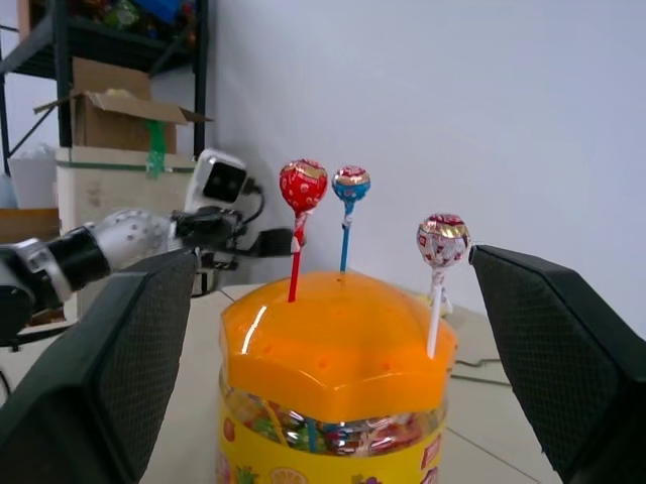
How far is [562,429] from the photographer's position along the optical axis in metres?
0.067

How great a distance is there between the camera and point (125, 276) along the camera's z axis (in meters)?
0.076

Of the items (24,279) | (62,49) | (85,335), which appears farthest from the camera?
(62,49)

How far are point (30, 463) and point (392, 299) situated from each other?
20.2cm

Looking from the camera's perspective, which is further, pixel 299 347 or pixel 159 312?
pixel 299 347

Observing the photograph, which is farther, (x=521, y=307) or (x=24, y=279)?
(x=24, y=279)

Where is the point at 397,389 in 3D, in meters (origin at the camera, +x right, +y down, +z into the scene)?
(0.038, 0.070, 0.187)

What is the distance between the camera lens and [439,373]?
0.634 feet

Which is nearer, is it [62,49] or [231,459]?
[231,459]

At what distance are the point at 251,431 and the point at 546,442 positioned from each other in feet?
0.583

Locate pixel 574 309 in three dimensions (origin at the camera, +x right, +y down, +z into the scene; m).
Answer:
(0.043, 0.011, 0.066)

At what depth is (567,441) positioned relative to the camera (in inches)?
2.60

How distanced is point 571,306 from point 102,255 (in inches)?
15.67

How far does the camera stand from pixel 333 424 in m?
0.190

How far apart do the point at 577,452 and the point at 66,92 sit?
4.527 feet

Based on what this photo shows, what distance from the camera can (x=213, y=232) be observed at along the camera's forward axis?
14.14 inches

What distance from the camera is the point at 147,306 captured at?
0.234ft

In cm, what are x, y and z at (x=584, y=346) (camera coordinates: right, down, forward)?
(4.2, 1.7, 6.2)

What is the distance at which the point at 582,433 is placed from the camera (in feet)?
0.206

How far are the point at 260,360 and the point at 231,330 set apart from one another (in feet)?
0.109

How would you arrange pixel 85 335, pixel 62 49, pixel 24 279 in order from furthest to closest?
1. pixel 62 49
2. pixel 24 279
3. pixel 85 335

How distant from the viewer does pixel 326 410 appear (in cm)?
18.9
